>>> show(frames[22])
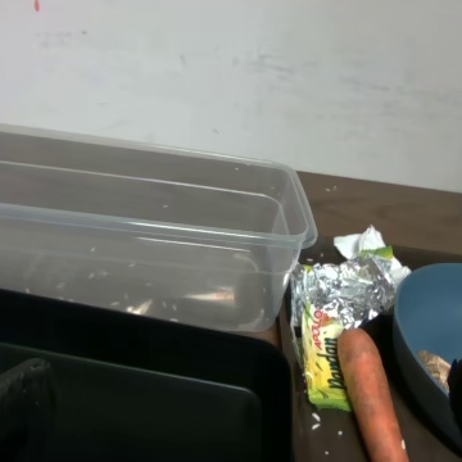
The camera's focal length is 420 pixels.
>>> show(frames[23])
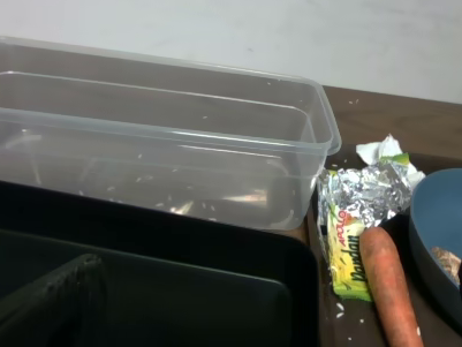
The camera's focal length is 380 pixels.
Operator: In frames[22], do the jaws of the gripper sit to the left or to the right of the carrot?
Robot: Left
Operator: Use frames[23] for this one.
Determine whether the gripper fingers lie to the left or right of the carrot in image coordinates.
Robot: Left
